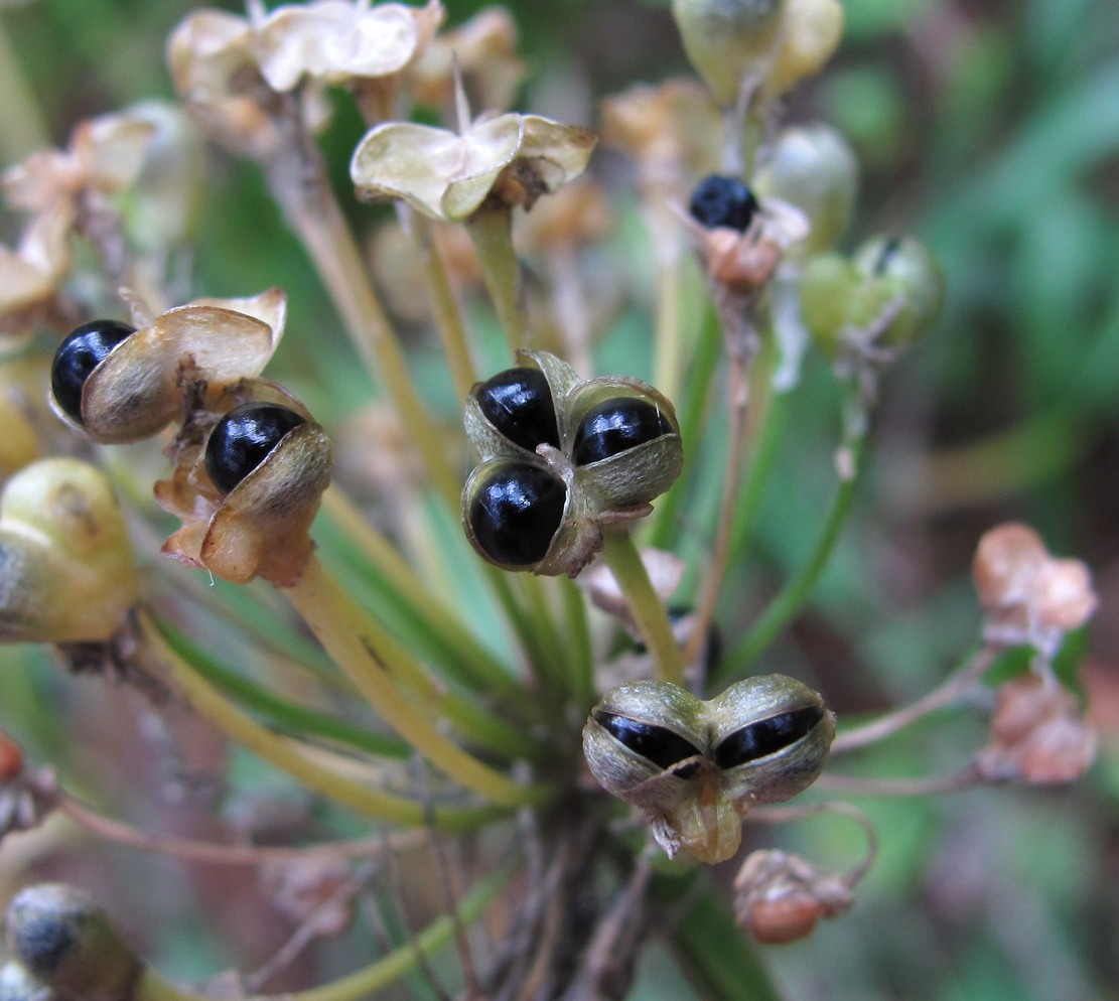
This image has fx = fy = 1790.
Operator: What is the distance between the camera and the green stem at 293,755, in mm? Return JSON.
Robot: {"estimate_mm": 52}
Operator: In three-dimensional space, how far apart are the shiny black seed at 766,736 and the green stem at 293,755, in mm? Return JSON.
Robot: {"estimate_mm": 17}
Operator: The open seed capsule at 706,755 from the spot at pixel 28,516, distance, in mm? Return JSON.
Robot: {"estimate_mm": 21}
Operator: Guess how far the spot at pixel 287,471 is from the lens. Use mm. Return JSON.
Robot: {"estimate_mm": 43}
Operator: Checking: how far is the spot at pixel 792,718 from the spot at pixel 742,340, in mm? Return JSON.
Robot: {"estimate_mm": 16}
